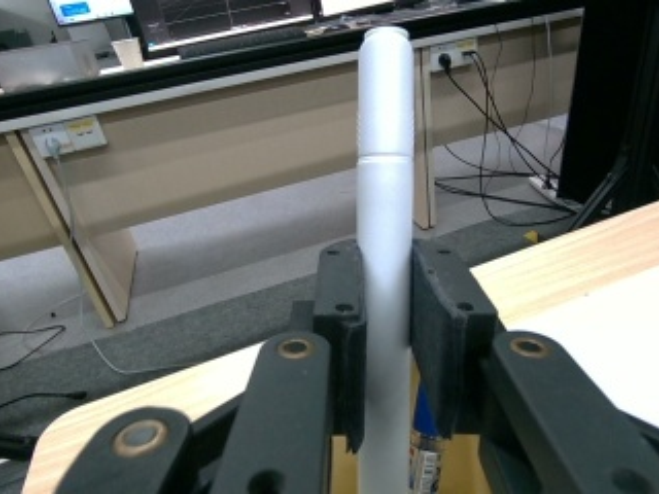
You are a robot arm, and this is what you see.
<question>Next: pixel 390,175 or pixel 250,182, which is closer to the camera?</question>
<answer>pixel 390,175</answer>
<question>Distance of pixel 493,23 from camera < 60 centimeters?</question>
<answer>nope</answer>
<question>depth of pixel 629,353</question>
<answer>approximately 27.0 centimeters</answer>
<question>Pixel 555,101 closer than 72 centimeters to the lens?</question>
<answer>nope</answer>
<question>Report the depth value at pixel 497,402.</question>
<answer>approximately 7.0 centimeters</answer>
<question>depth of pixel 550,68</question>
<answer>approximately 157.0 centimeters</answer>
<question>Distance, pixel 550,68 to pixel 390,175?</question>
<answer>approximately 177.9 centimeters</answer>
